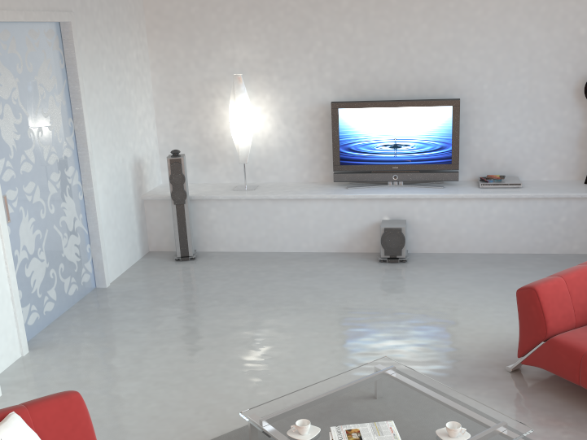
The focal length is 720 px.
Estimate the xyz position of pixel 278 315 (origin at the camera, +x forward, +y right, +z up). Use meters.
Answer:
(6.15, -0.12, -0.81)

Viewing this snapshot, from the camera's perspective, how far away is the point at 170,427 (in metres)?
4.47

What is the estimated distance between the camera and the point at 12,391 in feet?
16.6

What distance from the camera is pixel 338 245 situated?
7.77m

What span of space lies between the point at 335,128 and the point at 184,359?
338cm

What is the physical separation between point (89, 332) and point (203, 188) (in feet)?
8.65

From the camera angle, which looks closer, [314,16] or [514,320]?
[514,320]

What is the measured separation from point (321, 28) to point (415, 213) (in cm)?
222

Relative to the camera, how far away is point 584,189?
7.30 meters

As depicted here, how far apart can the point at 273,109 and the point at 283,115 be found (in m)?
0.14

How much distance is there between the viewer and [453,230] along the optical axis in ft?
24.6

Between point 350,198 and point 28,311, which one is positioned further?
point 350,198

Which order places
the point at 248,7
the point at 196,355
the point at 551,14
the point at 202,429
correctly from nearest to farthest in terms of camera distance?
1. the point at 202,429
2. the point at 196,355
3. the point at 551,14
4. the point at 248,7

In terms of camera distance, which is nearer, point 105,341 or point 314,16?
point 105,341

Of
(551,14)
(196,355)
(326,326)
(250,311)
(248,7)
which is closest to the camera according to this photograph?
(196,355)

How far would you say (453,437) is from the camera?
143 inches

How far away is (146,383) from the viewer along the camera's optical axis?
199 inches

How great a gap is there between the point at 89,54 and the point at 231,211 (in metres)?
2.18

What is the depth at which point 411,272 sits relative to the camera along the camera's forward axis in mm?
7027

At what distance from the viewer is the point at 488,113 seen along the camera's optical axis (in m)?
7.71

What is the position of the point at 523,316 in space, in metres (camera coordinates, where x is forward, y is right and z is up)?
(4.69, 1.52, -0.64)

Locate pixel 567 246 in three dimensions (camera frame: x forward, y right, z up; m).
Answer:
(7.33, 2.82, -0.28)

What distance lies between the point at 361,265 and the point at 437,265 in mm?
771
